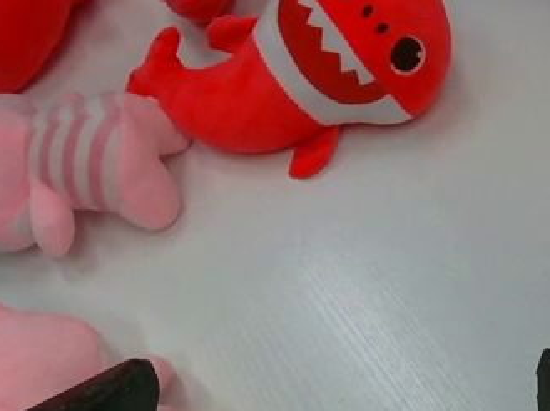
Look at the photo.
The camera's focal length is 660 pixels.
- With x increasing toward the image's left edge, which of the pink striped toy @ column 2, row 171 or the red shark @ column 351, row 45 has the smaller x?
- the red shark
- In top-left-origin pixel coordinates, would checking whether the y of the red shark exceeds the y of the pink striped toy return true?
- no
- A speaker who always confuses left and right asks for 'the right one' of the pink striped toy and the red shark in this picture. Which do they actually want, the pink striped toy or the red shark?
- the pink striped toy
